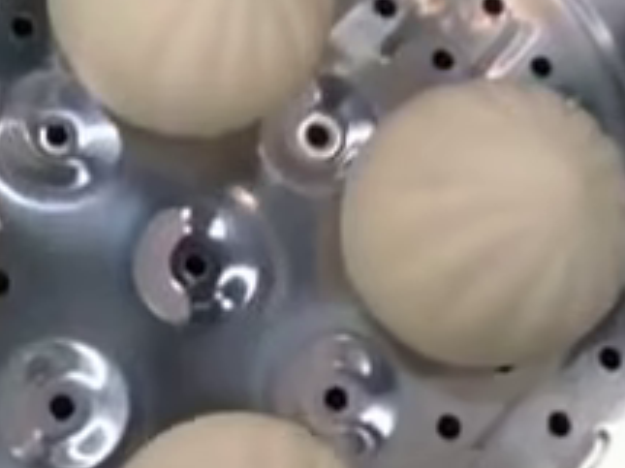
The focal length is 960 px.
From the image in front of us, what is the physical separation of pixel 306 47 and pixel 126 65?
4.4cm

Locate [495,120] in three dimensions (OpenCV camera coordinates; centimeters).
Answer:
(4.1, -2.5, 23.2)

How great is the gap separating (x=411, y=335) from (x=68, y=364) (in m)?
0.087

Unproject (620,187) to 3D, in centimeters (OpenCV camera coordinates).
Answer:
(7.2, -1.0, 23.9)

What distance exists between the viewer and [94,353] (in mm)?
242

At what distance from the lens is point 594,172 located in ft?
0.757

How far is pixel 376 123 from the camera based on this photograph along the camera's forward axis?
0.275 m

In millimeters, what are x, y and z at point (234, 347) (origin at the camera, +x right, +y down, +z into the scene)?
(-21, 30, 250)

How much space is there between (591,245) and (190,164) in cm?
10.4

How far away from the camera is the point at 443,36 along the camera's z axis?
286 mm

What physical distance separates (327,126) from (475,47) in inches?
1.95

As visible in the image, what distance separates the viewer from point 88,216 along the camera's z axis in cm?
25.1

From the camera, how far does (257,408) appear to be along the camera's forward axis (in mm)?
246

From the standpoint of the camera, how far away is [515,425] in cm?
26.2

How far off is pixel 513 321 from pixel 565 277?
0.050 ft

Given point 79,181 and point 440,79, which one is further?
point 440,79

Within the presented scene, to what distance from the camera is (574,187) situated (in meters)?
0.226

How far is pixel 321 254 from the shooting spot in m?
0.262

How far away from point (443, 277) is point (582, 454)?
7.5cm
